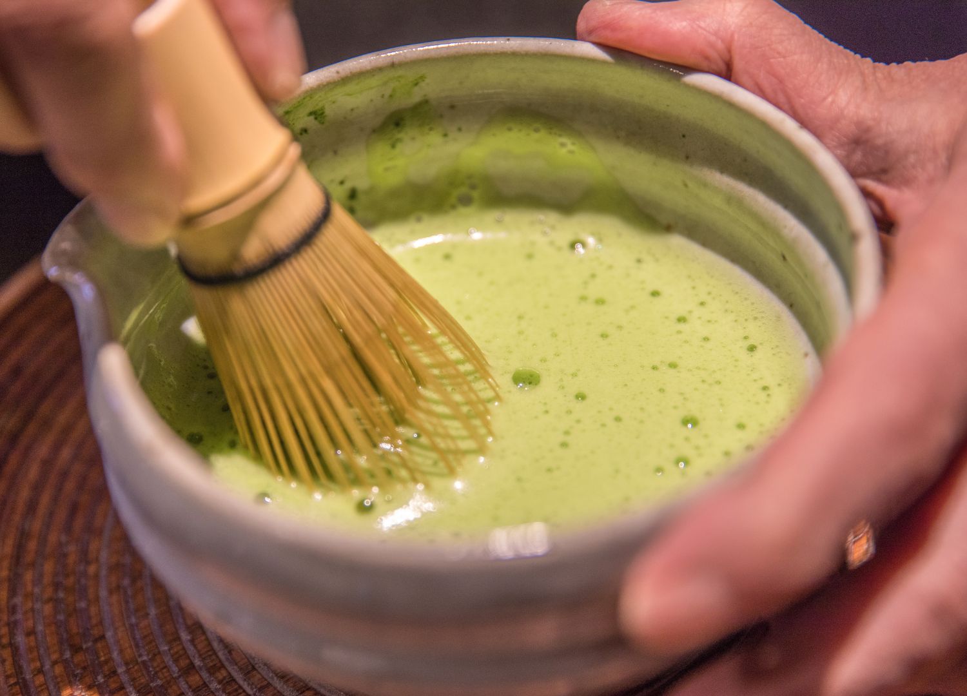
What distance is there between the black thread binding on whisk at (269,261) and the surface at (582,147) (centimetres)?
10.6cm

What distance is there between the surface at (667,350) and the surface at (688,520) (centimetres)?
10.0cm

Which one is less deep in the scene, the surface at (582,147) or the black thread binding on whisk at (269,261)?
the black thread binding on whisk at (269,261)

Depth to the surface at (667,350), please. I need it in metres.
0.296m

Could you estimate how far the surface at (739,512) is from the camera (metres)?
0.196m

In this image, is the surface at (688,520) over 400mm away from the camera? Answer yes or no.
no

